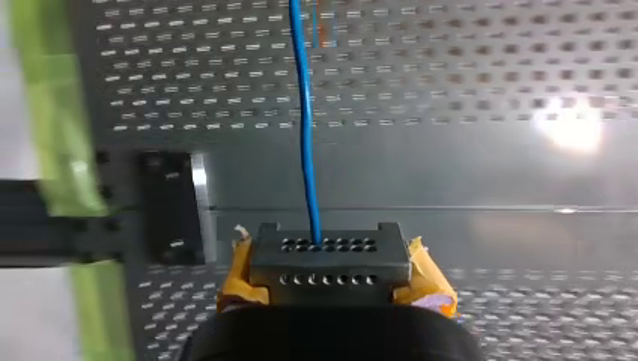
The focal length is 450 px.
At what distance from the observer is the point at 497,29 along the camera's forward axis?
0.331m

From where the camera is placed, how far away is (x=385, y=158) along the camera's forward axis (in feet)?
1.178

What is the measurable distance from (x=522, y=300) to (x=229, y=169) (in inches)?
10.36

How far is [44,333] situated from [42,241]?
91 mm

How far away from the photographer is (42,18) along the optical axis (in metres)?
0.364

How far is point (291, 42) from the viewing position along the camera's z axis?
34.7 centimetres

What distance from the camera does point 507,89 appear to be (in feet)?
1.111

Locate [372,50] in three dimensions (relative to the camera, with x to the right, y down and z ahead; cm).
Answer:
(3.9, -10.8, 34.2)

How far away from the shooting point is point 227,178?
377 millimetres

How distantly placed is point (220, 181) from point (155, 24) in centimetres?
13.2

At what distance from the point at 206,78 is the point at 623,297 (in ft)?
1.227

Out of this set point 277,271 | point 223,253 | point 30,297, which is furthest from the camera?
point 30,297

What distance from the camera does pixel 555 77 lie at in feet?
1.094

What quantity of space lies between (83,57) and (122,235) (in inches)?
5.93

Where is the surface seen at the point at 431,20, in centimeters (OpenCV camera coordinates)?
(8.1, -12.7, 33.4)

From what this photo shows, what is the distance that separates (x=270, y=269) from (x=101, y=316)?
0.369m

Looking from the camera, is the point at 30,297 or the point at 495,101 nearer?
the point at 495,101

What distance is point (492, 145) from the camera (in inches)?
13.70

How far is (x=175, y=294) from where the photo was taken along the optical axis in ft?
1.331

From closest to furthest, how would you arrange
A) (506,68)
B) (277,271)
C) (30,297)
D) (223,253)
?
(277,271)
(506,68)
(223,253)
(30,297)

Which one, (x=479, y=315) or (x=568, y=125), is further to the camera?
(x=479, y=315)

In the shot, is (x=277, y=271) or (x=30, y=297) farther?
(x=30, y=297)

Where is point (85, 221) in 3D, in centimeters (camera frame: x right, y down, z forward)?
(-20.7, 2.5, 40.0)
